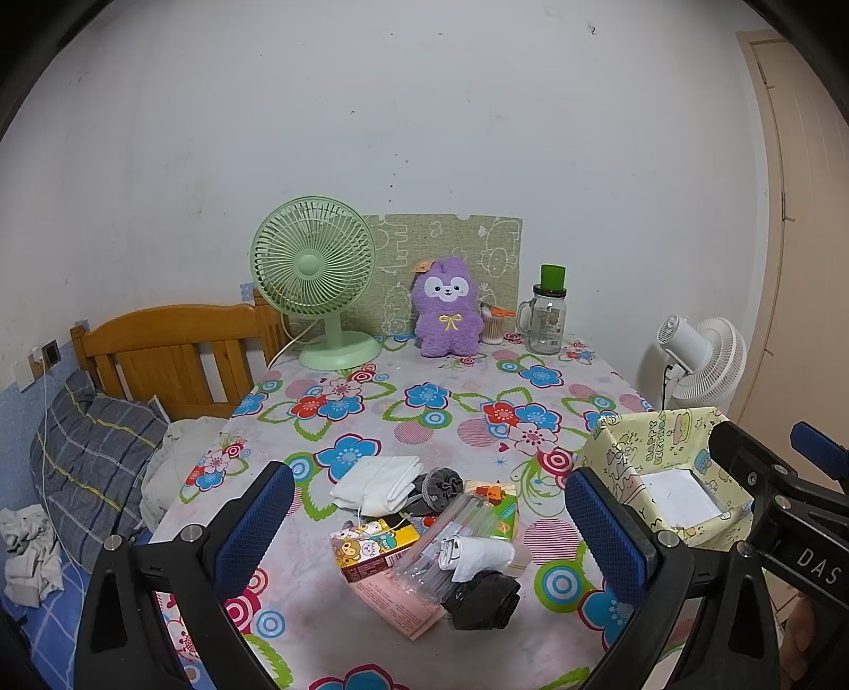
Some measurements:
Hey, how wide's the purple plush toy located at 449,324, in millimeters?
roughly 124 mm
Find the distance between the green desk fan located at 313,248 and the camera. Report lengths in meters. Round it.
Approximately 0.47 m.
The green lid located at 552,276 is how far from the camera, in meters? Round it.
Approximately 0.60 m.
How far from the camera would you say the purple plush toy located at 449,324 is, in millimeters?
About 634 mm from the camera.
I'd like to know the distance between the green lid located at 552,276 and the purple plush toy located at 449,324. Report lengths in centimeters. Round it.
23 cm or so.
